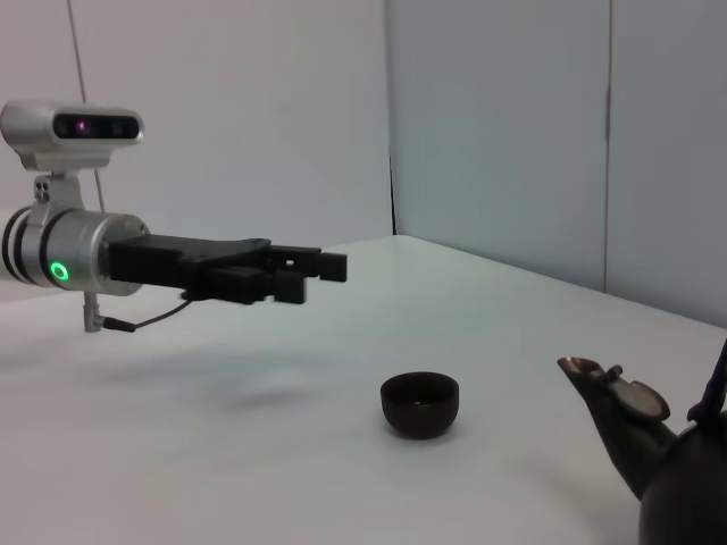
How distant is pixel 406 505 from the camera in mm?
367

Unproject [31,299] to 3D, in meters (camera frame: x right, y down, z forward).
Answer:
(-0.386, 0.029, 0.789)

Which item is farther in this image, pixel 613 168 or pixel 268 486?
pixel 613 168

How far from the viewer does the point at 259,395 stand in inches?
20.00

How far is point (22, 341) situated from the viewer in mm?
651

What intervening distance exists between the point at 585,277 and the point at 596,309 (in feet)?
0.283

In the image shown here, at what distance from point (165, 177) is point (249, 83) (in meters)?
0.158

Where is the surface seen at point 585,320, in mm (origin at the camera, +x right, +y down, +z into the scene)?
(195, 43, 630)

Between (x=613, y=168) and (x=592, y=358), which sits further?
(x=613, y=168)

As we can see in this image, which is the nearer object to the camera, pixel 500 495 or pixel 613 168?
pixel 500 495

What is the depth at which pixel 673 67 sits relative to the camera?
0.600m

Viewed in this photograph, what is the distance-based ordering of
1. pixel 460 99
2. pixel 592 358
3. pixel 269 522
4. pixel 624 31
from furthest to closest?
pixel 460 99 → pixel 624 31 → pixel 592 358 → pixel 269 522

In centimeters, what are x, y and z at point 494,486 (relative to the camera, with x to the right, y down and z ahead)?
(6.8, 11.7, 38.0)

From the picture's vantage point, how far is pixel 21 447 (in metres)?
0.449

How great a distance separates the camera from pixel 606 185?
69.0 centimetres

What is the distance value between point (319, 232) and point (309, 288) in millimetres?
195

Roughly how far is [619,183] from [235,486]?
47.5 cm

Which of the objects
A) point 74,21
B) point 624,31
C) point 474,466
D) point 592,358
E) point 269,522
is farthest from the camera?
point 74,21

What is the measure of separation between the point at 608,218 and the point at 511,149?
0.151m

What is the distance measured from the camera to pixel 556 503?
1.193 ft

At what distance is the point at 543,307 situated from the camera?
67.1 centimetres

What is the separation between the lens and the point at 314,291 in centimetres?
76.1

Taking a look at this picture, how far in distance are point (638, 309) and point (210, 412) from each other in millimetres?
407
